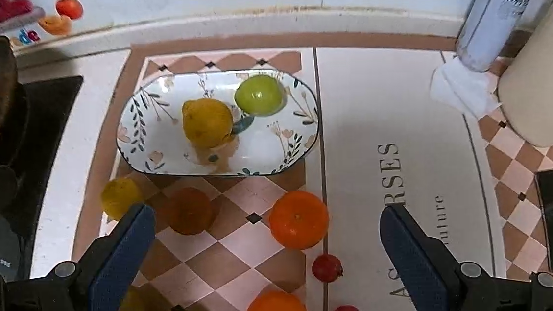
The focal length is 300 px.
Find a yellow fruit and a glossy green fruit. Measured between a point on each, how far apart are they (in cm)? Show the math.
Yellow fruit: at (207, 119), depth: about 35.0 cm
Glossy green fruit: at (260, 95), depth: about 37.7 cm
Offset across the image: about 6.8 cm
Depth offset = 37.7 - 35.0 = 2.7 cm
Total distance = sqrt(offset across the image^2 + depth offset^2) = sqrt(6.8^2 + 2.7^2) = 7.3 cm
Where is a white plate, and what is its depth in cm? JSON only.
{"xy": [151, 128], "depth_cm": 41.6}
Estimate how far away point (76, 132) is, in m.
0.437
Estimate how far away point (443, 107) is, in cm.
40.3
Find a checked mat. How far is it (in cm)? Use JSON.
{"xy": [215, 260], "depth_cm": 32.6}
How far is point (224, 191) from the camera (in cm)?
36.9
